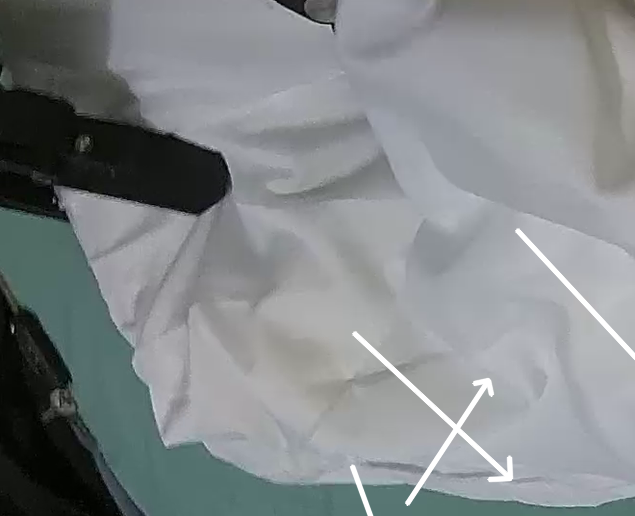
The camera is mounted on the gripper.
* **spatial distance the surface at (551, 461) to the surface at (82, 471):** 0.435 meters
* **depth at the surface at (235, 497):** 0.337 meters
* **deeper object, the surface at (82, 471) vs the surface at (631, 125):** the surface at (82, 471)
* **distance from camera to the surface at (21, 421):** 0.444 meters
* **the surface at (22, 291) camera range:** 0.394 meters
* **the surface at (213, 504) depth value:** 0.367 meters
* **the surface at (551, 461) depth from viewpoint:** 0.156 meters
